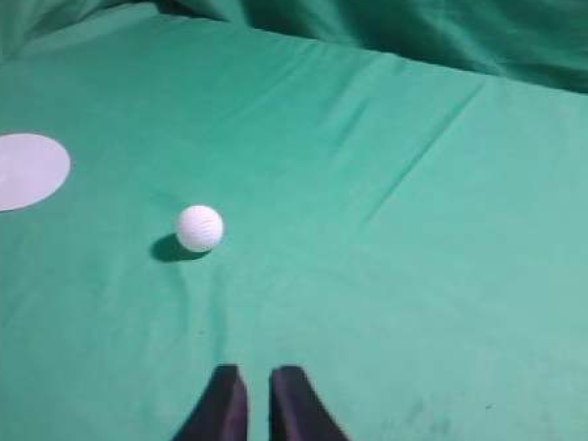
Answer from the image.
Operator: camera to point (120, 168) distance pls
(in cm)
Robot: 65.7 cm
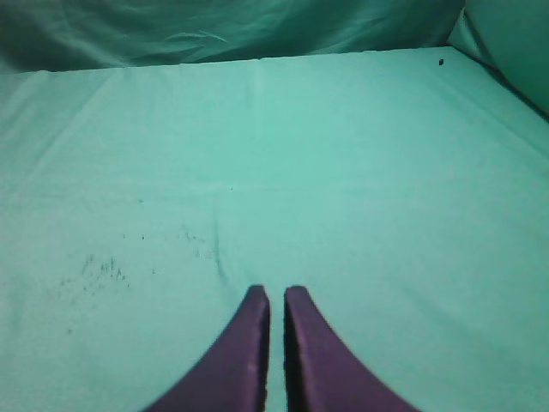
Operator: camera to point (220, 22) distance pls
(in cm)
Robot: 66.9 cm
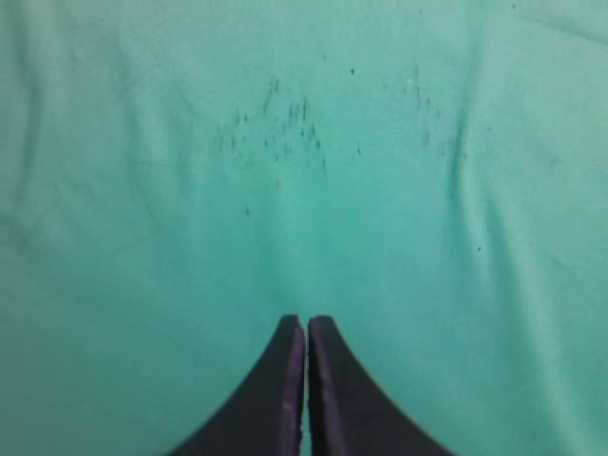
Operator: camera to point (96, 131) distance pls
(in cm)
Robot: 25.7 cm
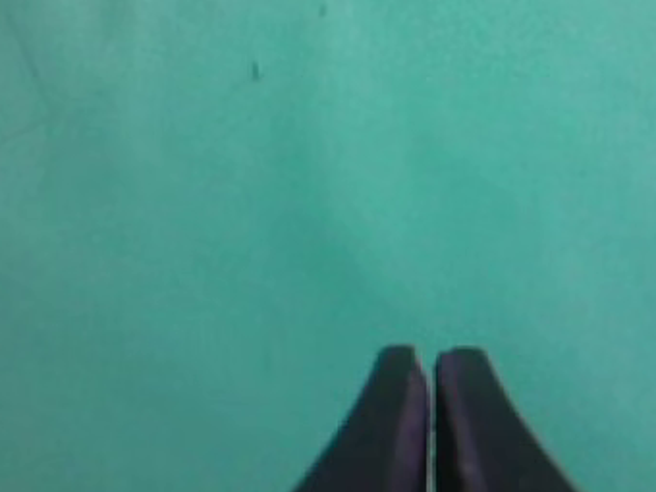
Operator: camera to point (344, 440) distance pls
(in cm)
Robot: 9.4 cm
